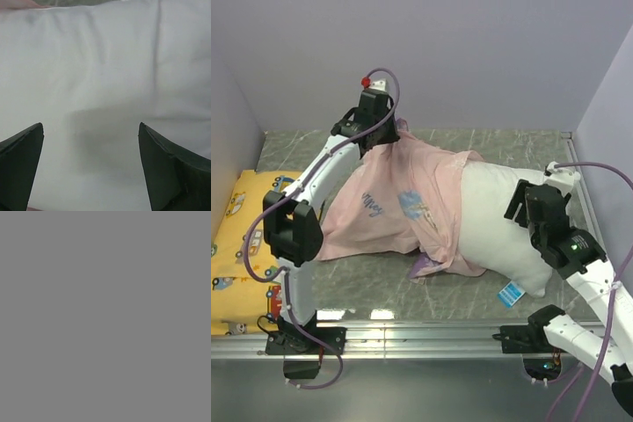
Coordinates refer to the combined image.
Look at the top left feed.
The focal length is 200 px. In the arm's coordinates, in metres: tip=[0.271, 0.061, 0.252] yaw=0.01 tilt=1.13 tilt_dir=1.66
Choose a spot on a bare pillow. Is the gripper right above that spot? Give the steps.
Bare pillow: pixel (97, 59)
Where the gripper would land: (100, 135)
Offset right in the picture: about -0.001 m
Offset up in the picture: about 0.078 m
Picture right, in the arm's axes = (cos(yaw), sin(yaw)) = (cos(0.01), sin(0.01)) = (1.000, 0.010)
Picture up, in the arm's axes = (-sin(yaw), cos(yaw)) = (-0.010, 1.000)
Move = offset right * picture right + offset up * picture up = -0.001 * (1.000, 0.010) + 0.078 * (-0.010, 1.000) = (-0.002, 0.078) m
Target = tip + move = (0.271, 0.061) + (-0.002, 0.078) = (0.269, 0.139) m
Length of the move = sqrt((-0.002)^2 + 0.078^2) = 0.078 m
Lined up (within 0.02 m)? 0.078 >= 0.02, so no
